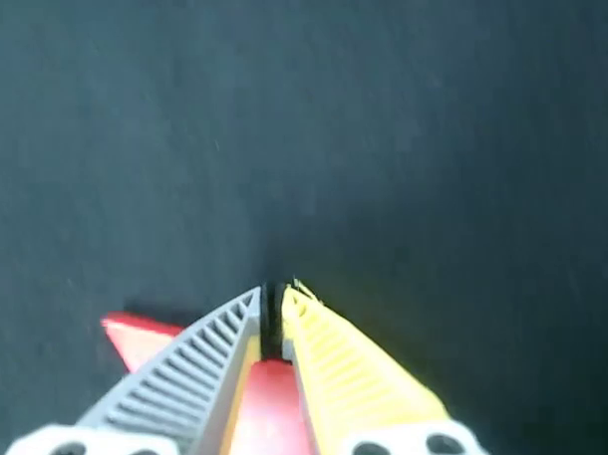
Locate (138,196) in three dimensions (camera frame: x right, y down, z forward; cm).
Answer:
(-5.2, -1.0, 14.0)

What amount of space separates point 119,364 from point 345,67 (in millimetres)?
119

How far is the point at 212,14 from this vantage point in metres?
0.13

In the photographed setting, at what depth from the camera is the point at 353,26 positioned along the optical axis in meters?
0.12

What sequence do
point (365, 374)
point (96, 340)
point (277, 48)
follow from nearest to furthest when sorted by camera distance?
point (365, 374), point (277, 48), point (96, 340)

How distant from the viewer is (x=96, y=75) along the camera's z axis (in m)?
0.14

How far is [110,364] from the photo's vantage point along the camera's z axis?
0.15m

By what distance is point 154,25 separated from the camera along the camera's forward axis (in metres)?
0.13

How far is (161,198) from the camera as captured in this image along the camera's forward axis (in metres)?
0.14

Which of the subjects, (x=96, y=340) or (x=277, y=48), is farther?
(x=96, y=340)

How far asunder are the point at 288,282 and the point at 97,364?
0.237ft

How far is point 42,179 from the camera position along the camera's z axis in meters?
0.14

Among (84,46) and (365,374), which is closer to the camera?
(365,374)

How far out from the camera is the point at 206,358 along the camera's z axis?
94mm

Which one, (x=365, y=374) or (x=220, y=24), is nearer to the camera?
(x=365, y=374)

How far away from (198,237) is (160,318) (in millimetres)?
30

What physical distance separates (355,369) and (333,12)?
9.4 cm

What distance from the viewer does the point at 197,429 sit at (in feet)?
0.25

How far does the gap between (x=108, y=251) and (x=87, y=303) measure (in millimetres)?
20

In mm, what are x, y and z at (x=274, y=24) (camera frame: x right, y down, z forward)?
(-8, -57, 127)

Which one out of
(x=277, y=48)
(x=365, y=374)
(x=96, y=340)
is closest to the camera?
(x=365, y=374)

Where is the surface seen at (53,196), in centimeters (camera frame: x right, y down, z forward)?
(-8.1, -1.0, 14.4)

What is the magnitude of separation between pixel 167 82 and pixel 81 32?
3.1 centimetres
